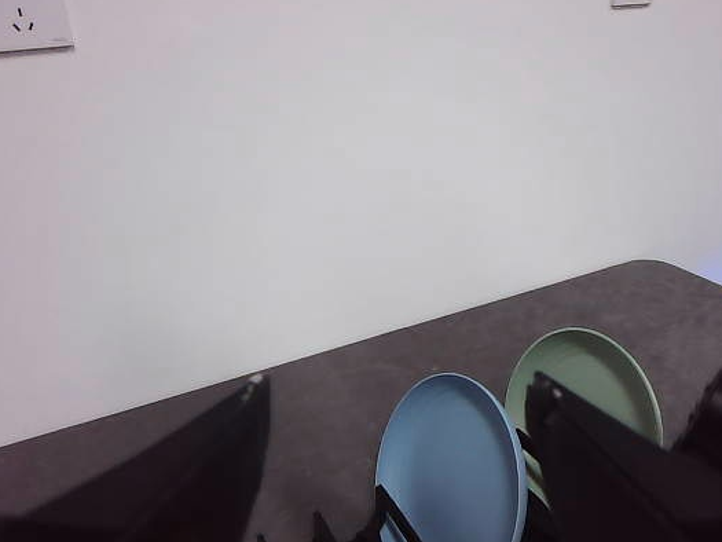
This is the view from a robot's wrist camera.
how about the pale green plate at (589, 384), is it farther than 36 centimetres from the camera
Yes.
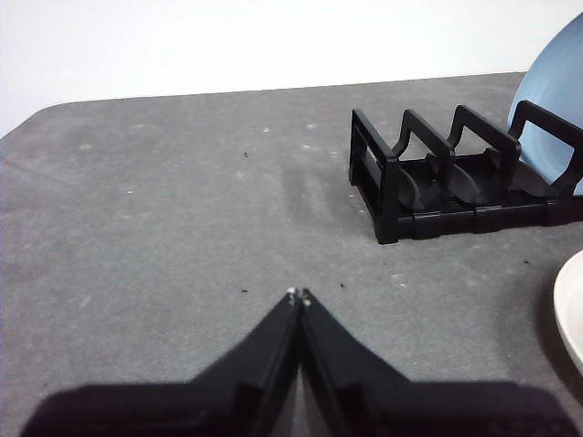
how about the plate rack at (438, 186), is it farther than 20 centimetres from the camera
Yes.
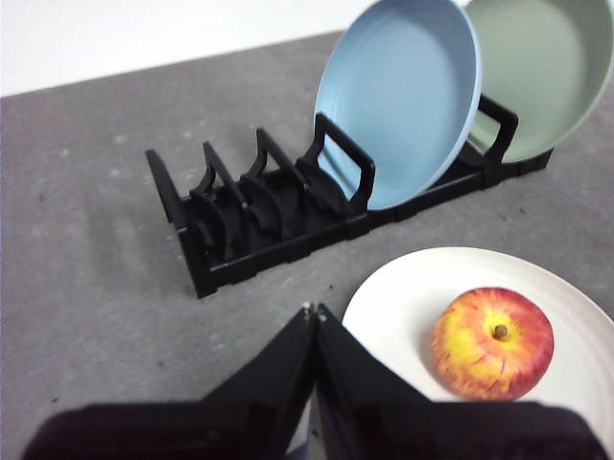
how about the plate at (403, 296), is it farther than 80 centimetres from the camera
No.
